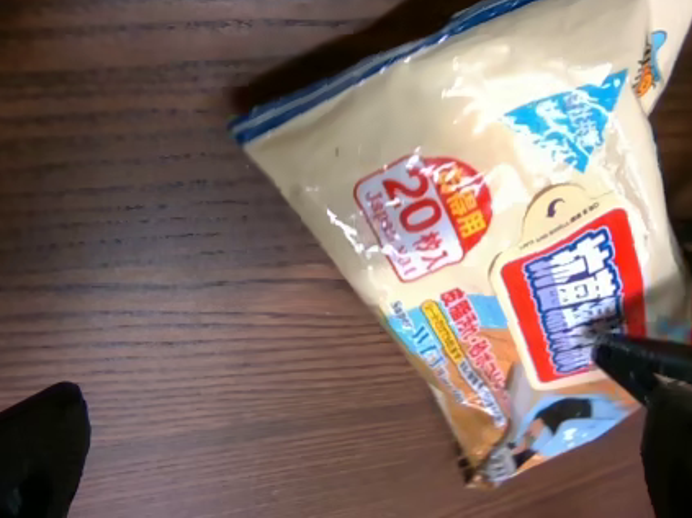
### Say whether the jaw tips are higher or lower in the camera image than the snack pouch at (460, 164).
Lower.

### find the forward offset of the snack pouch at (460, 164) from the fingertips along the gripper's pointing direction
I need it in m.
0.062 m.

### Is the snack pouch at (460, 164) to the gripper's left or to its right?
Right.

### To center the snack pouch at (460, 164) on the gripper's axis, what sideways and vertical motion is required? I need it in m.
0.029 m right and 0.025 m up.

